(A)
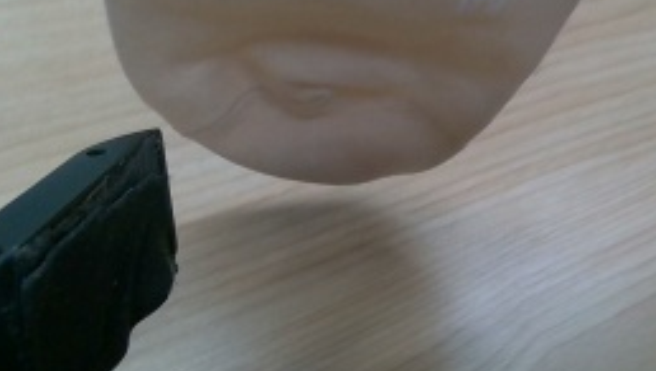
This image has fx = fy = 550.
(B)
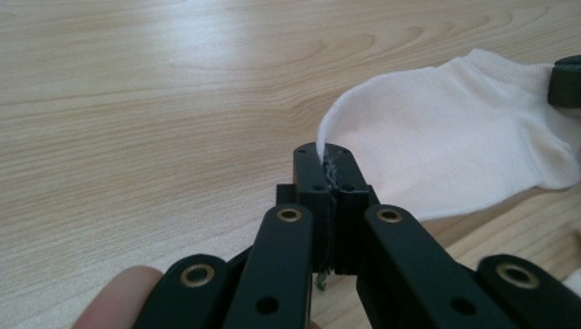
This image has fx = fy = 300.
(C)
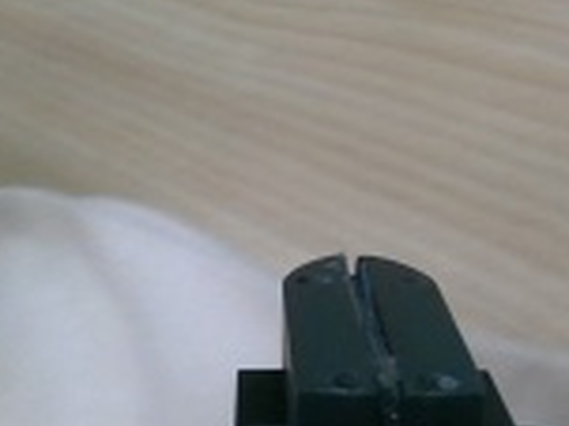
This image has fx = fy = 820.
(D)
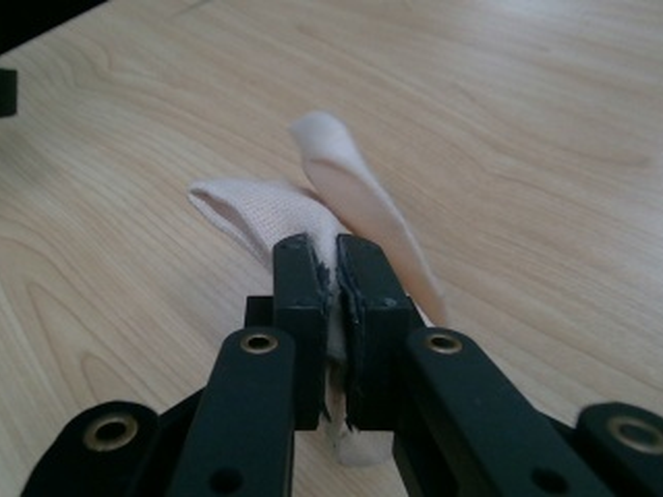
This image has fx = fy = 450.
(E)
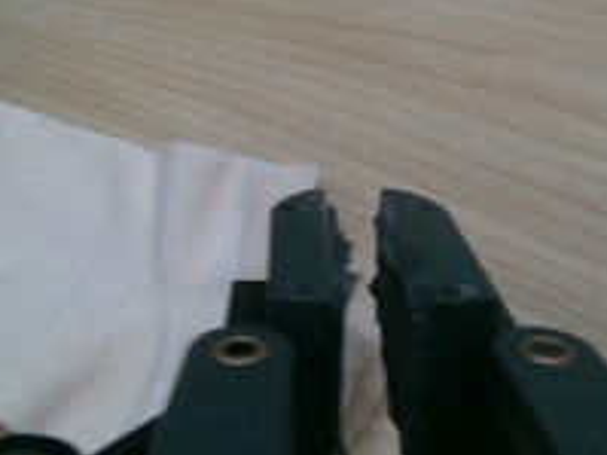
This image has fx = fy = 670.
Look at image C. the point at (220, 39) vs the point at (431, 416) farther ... the point at (220, 39)
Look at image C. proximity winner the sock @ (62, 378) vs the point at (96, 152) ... the sock @ (62, 378)
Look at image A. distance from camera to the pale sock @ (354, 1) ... 7.8 cm
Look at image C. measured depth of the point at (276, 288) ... 16.8 cm
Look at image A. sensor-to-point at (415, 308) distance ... 13.7 cm
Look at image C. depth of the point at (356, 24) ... 21.8 cm
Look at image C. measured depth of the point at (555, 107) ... 18.4 cm
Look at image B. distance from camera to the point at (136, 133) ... 13.6 cm
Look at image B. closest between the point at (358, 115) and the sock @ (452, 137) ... the point at (358, 115)
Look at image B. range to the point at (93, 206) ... 11.6 cm
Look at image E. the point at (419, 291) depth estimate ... 7.5 cm
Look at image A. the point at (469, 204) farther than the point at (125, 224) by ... 7.8 cm
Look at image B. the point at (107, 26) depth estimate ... 16.6 cm
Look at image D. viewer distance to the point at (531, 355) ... 16.2 cm
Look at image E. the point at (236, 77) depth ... 22.2 cm
